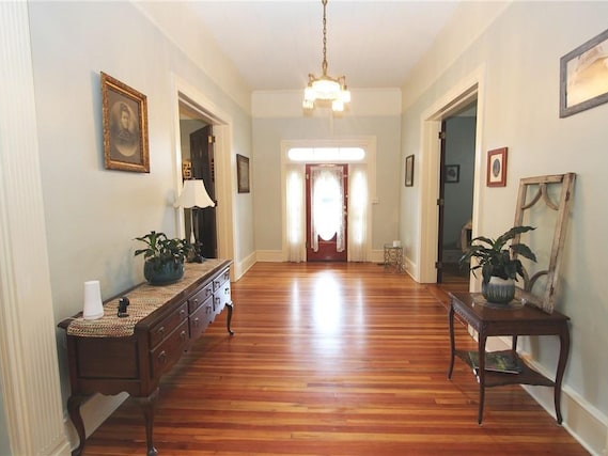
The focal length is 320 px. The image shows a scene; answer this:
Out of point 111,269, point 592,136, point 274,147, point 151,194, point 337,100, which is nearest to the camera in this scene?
point 592,136

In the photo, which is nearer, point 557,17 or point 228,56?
point 557,17

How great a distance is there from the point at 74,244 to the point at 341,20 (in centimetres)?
331

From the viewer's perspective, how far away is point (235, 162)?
192 inches

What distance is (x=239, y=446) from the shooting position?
1729mm

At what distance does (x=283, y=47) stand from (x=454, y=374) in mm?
4064

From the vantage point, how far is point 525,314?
1855mm

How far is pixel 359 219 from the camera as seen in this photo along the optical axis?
6.10 meters

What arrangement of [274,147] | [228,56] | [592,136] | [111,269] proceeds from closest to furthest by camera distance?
1. [592,136]
2. [111,269]
3. [228,56]
4. [274,147]

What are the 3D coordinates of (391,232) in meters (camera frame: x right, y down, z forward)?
(1.69, 0.08, 6.08)

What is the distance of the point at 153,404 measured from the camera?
65.5 inches

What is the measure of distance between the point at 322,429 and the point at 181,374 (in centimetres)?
120

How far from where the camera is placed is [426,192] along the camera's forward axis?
453cm

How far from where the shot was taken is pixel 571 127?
5.86 ft

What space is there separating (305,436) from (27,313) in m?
1.52

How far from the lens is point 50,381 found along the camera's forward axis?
1.55m

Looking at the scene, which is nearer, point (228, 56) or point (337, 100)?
point (337, 100)

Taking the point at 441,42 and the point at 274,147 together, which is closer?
the point at 441,42

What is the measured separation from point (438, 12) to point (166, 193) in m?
3.27

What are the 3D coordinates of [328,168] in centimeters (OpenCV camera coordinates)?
(47, -114, 605)

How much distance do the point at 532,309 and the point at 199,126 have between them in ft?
19.1

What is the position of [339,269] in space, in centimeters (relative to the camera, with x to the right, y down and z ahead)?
(63, 74, 563)

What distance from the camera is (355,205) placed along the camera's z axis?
239 inches
